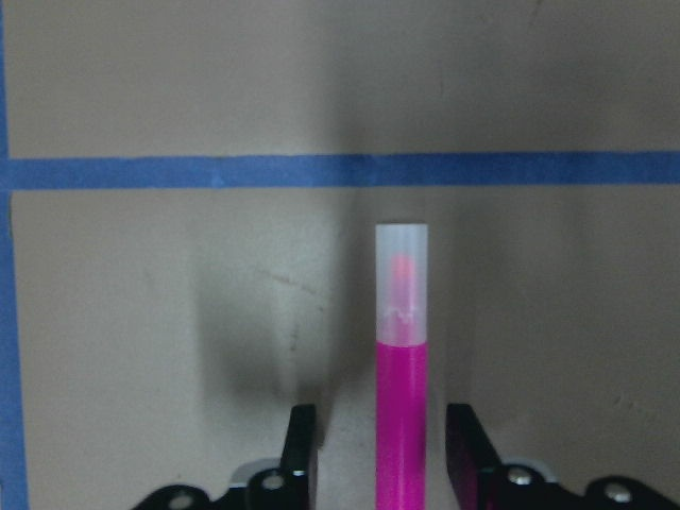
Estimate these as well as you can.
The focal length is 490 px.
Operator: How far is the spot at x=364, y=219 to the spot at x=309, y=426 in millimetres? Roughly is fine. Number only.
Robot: 64
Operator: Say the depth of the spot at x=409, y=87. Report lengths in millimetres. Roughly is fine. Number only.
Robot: 151
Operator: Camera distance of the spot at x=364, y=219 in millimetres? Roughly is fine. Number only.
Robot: 154
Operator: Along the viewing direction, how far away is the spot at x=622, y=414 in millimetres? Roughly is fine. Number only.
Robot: 157
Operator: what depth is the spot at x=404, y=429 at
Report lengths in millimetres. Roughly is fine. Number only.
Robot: 147
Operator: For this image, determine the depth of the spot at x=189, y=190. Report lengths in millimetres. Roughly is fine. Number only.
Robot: 155
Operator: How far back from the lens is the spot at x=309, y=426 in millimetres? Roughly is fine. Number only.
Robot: 141
